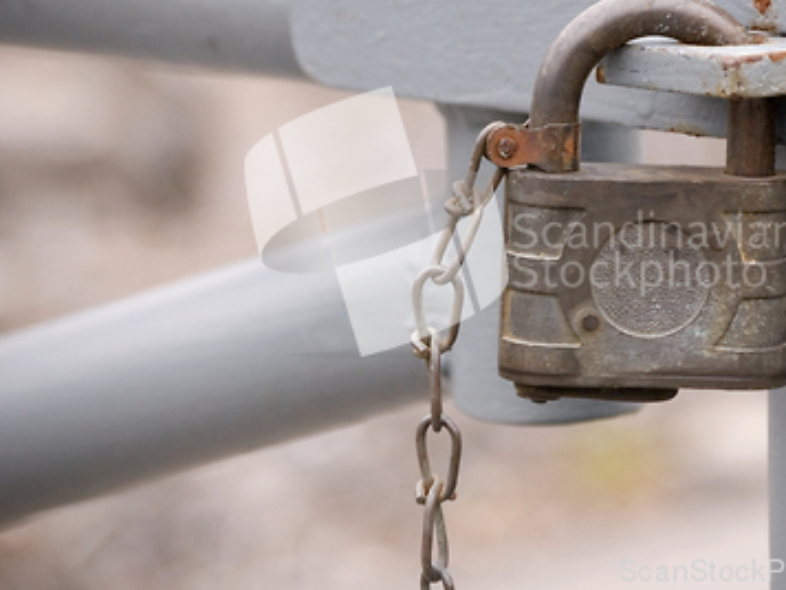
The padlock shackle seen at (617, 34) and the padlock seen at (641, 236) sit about 3.8 cm from each other.
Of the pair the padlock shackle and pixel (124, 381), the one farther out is pixel (124, 381).
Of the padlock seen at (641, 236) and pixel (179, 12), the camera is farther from pixel (179, 12).
